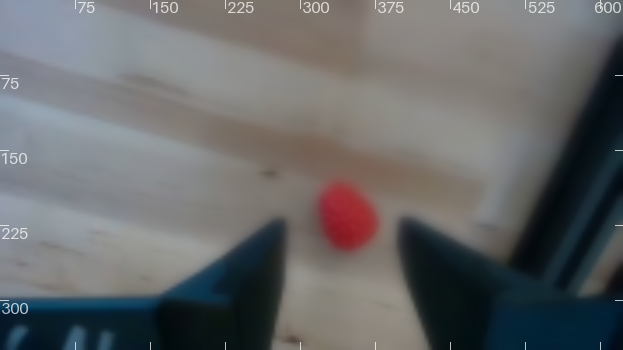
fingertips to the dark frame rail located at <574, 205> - 10cm
